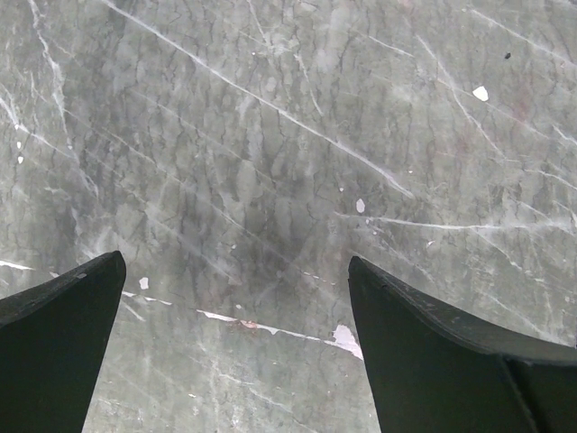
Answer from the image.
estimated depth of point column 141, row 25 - 263 millimetres
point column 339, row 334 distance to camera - 234 millimetres
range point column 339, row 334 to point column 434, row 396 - 154 millimetres
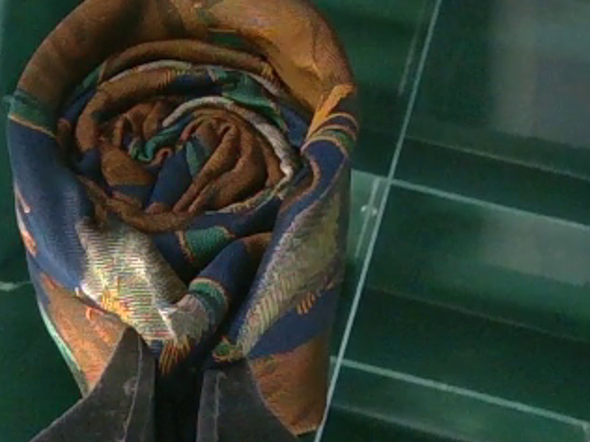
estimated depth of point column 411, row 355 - 270 millimetres
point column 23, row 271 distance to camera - 258 millimetres
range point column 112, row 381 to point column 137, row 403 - 10 millimetres
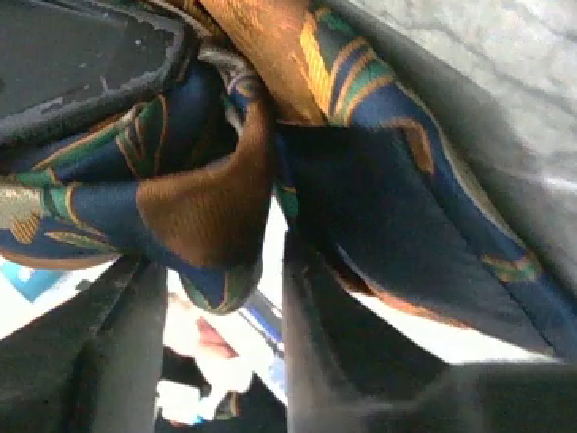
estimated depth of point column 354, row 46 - 94 millimetres
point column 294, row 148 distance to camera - 116 millimetres
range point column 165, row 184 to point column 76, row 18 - 42 millimetres
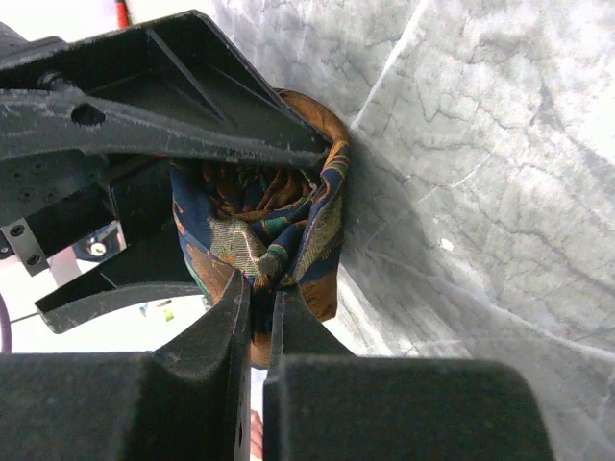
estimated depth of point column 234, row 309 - 103 millimetres
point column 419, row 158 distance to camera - 115 millimetres
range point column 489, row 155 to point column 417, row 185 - 28 millimetres
